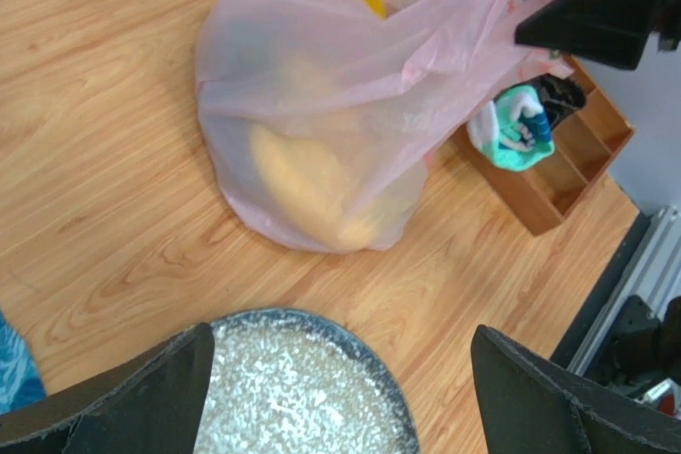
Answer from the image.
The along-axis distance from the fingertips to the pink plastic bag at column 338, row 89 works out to 0.282 m.
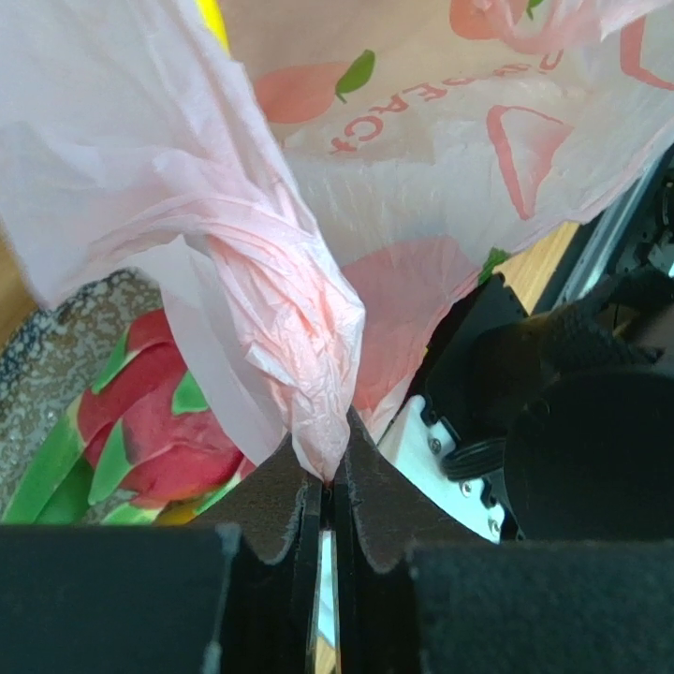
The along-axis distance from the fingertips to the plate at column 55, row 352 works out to 0.107 m.
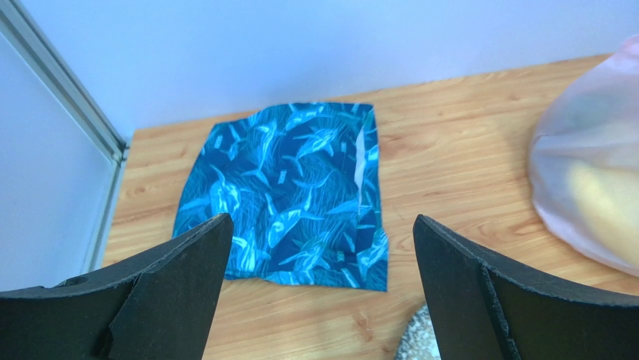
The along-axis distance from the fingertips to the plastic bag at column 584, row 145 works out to 0.211 m.
